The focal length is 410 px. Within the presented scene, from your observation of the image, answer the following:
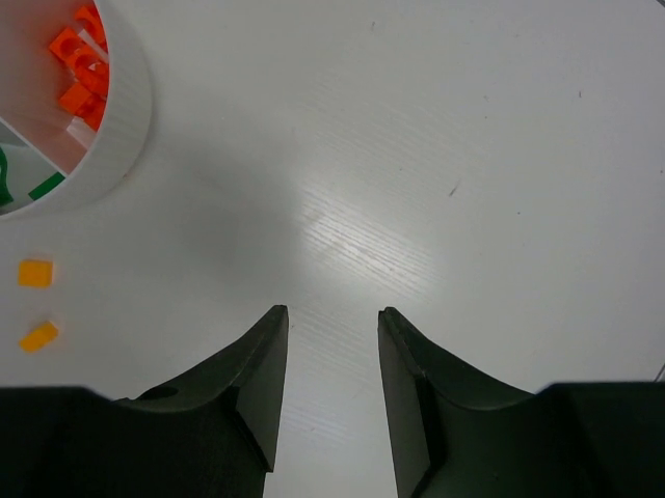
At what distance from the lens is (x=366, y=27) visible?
0.943 ft

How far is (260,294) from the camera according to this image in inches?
11.96

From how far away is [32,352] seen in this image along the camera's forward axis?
11.12 inches

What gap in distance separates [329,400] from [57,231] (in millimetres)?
232

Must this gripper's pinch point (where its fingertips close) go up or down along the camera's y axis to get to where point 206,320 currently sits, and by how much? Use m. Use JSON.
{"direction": "down", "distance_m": 0.027}

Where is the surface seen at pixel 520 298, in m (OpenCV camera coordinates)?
(0.151, 0.037, 0.342)

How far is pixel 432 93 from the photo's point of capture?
0.993 feet

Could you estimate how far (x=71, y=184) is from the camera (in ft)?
0.626

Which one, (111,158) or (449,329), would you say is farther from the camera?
(449,329)

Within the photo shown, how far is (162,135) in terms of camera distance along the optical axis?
0.275 meters

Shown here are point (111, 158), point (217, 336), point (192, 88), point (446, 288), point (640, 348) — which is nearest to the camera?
point (111, 158)

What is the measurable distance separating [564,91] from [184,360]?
0.360 meters

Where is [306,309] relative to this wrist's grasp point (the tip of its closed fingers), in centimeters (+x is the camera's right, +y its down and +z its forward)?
(-2.3, 2.1, 16.3)

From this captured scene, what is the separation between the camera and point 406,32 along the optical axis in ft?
0.960

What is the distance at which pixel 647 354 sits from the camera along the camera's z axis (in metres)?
0.376

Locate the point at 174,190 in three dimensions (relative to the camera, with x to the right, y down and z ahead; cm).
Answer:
(-11.5, -4.4, 28.2)

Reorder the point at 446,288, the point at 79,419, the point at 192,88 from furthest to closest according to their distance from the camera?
the point at 446,288 → the point at 192,88 → the point at 79,419

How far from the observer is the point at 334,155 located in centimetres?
29.7

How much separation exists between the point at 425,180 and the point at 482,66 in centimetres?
9.5

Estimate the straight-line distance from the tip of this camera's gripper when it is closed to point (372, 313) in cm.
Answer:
17.7

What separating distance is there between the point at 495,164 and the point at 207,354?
0.868 feet

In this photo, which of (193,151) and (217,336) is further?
(217,336)

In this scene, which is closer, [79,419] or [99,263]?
[79,419]

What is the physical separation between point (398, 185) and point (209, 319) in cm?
17.2

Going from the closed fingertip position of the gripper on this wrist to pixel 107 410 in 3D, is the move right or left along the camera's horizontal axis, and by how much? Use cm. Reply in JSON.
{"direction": "left", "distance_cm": 1.9}

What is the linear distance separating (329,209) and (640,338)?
1.025 ft

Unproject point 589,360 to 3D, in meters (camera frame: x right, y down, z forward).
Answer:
(0.225, 0.096, 0.365)
